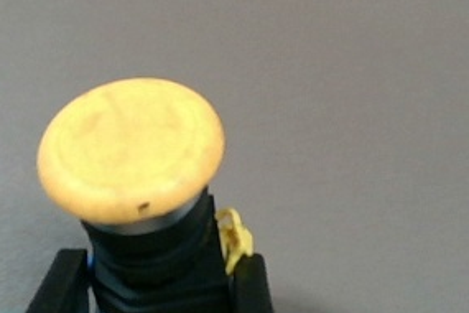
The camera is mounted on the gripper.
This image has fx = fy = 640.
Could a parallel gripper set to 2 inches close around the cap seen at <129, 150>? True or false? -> true
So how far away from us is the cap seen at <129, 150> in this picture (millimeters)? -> 123
